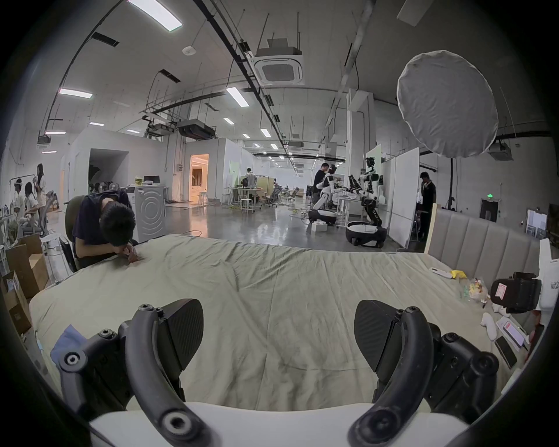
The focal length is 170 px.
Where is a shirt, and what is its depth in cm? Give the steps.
Pixel: (319, 177)
Endpoints: (313, 192), (322, 170)
Size in the image = √((322 - 313)² + (192 - 170)²) = 24 px
True size ≈ 64.0 cm
Distance = focal length · true size / size in the image = 170 · 64.0 / 24 = 453.3 cm
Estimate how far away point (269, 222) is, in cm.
414.5
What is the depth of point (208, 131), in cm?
603.6
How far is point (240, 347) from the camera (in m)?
0.31
